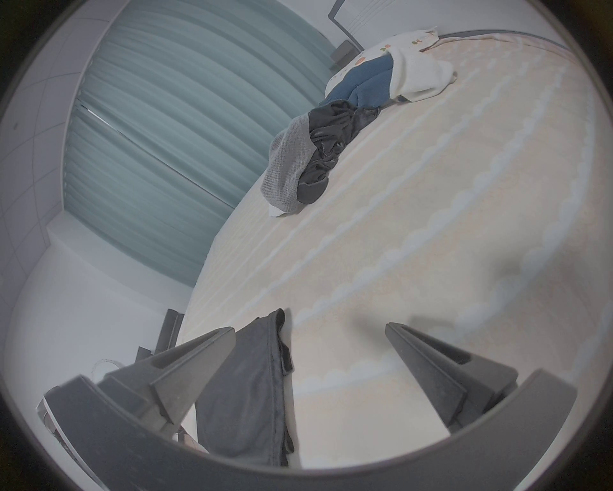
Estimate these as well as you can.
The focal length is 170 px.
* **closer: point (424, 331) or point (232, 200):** point (424, 331)
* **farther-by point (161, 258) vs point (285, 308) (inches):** 61.9
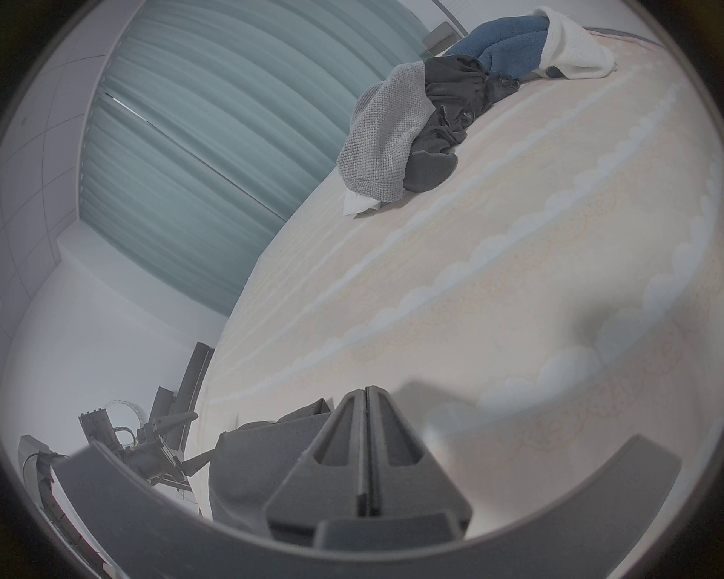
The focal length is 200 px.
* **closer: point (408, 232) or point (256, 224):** point (408, 232)
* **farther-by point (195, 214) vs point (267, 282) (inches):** 28.2
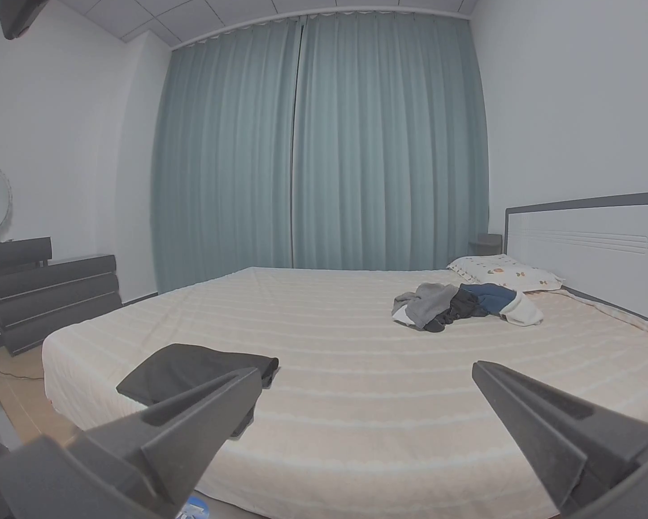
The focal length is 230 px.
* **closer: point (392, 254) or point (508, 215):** point (508, 215)
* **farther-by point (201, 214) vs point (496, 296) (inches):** 57.4
